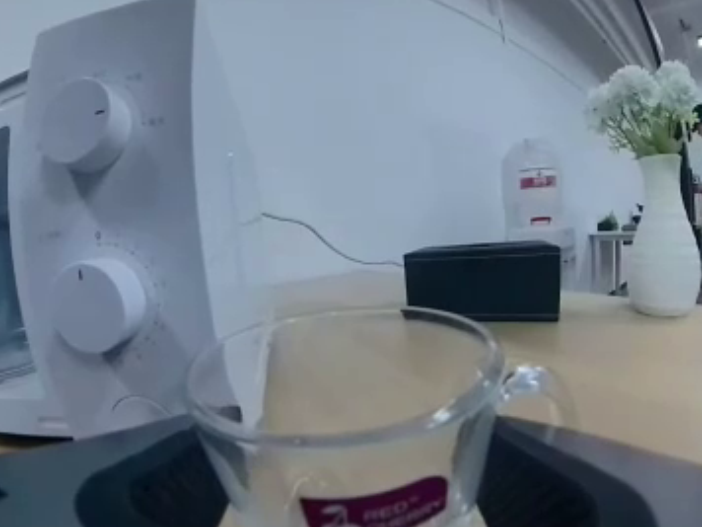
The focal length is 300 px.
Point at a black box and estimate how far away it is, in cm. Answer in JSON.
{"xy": [511, 281], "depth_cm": 34.9}
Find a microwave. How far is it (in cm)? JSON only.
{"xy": [99, 227], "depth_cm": 10.5}
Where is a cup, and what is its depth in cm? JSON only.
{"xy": [336, 449], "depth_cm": 5.0}
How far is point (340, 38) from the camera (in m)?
1.046
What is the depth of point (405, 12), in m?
1.207
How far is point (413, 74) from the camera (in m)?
1.231
